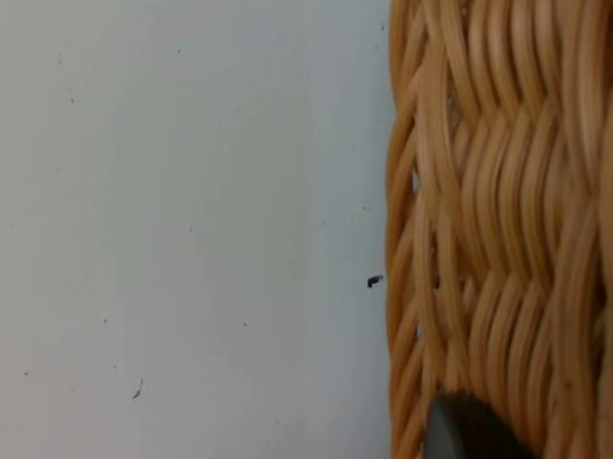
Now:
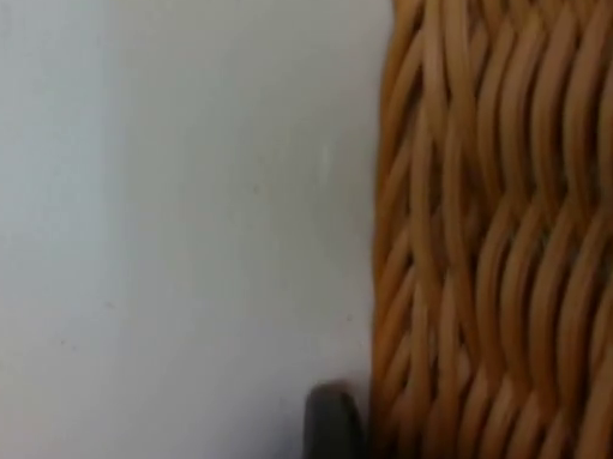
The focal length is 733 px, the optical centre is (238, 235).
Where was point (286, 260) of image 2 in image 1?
[305, 113]
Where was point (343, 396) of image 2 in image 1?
on the gripper
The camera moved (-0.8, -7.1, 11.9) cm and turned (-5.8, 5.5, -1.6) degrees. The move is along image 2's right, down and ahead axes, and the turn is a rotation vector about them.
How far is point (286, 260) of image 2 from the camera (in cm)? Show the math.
Match in image 1: (305, 113)
Lens distortion: small
Without the rotation = (305, 113) rotated by (5.8, -5.5, 1.6) degrees = (240, 37)
Shift in y = 37 − 260 = -223 px
Pixels from centre = 37 − 235 = -198 px
Depth = (focal length × move down − pixels from centre × move ahead) ÷ shift = (733 × (-7.1) − (-198) × 11.9) ÷ (-223) = (-5204.3 − (-2356.2)) ÷ (-223) = -2848.1 ÷ (-223) = 12.8 cm
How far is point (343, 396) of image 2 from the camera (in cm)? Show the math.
Match in image 1: it moves with the camera, so can't triangulate
Estimated depth ≈ 11.4 cm
